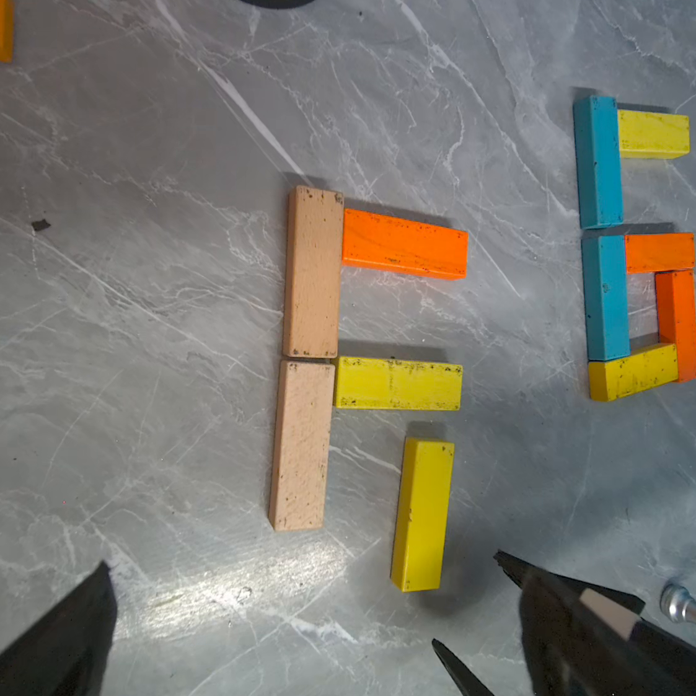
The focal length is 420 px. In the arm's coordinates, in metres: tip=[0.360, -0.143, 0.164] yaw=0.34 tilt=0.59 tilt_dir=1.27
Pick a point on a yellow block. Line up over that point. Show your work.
Yellow block: pixel (423, 507)
Spot straight below the gripper: (223, 453)
Offset right in the image: about 0.123 m
Offset up in the image: about -0.040 m
Image right, in the arm's axes = (cos(yaw), sin(yaw)) = (cos(0.34), sin(0.34)) = (0.943, 0.333)
Image up, in the arm's axes = (-sin(yaw), cos(yaw)) = (-0.333, 0.943)
Move = offset right * image right + offset up * image up = 0.123 * (0.943, 0.333) + (-0.040) * (-0.333, 0.943) = (0.129, 0.003) m
Goal = tip + move = (0.360, -0.143) + (0.129, 0.003) = (0.489, -0.140) m
Length of the move = sqrt(0.129^2 + 0.003^2) = 0.129 m
Already lined up (within 0.02 m)? 0.129 >= 0.02, so no
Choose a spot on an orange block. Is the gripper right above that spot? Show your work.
Orange block: pixel (386, 243)
Spot straight below the gripper: (223, 453)
Offset right in the image: about 0.093 m
Offset up in the image: about 0.112 m
Image right, in the arm's axes = (cos(yaw), sin(yaw)) = (cos(0.34), sin(0.34)) = (0.943, 0.333)
Image up, in the arm's axes = (-sin(yaw), cos(yaw)) = (-0.333, 0.943)
Move = offset right * image right + offset up * image up = 0.093 * (0.943, 0.333) + 0.112 * (-0.333, 0.943) = (0.050, 0.137) m
Goal = tip + move = (0.360, -0.143) + (0.050, 0.137) = (0.410, -0.006) m
Length of the move = sqrt(0.050^2 + 0.137^2) = 0.146 m
Lined up (within 0.02 m)? 0.146 >= 0.02, so no
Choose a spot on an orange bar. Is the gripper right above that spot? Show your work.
Orange bar: pixel (654, 253)
Spot straight below the gripper: (223, 453)
Offset right in the image: about 0.343 m
Offset up in the image: about 0.126 m
Image right, in the arm's axes = (cos(yaw), sin(yaw)) = (cos(0.34), sin(0.34)) = (0.943, 0.333)
Image up, in the arm's axes = (-sin(yaw), cos(yaw)) = (-0.333, 0.943)
Move = offset right * image right + offset up * image up = 0.343 * (0.943, 0.333) + 0.126 * (-0.333, 0.943) = (0.281, 0.233) m
Goal = tip + move = (0.360, -0.143) + (0.281, 0.233) = (0.641, 0.090) m
Length of the move = sqrt(0.281^2 + 0.233^2) = 0.365 m
Lined up (within 0.02 m)? 0.365 >= 0.02, so no
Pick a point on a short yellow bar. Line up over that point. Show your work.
Short yellow bar: pixel (654, 135)
Spot straight below the gripper: (223, 453)
Offset right in the image: about 0.338 m
Offset up in the image: about 0.214 m
Image right, in the arm's axes = (cos(yaw), sin(yaw)) = (cos(0.34), sin(0.34)) = (0.943, 0.333)
Image up, in the arm's axes = (-sin(yaw), cos(yaw)) = (-0.333, 0.943)
Move = offset right * image right + offset up * image up = 0.338 * (0.943, 0.333) + 0.214 * (-0.333, 0.943) = (0.247, 0.314) m
Goal = tip + move = (0.360, -0.143) + (0.247, 0.314) = (0.607, 0.171) m
Length of the move = sqrt(0.247^2 + 0.314^2) = 0.400 m
Already lined up (within 0.02 m)? 0.400 >= 0.02, so no
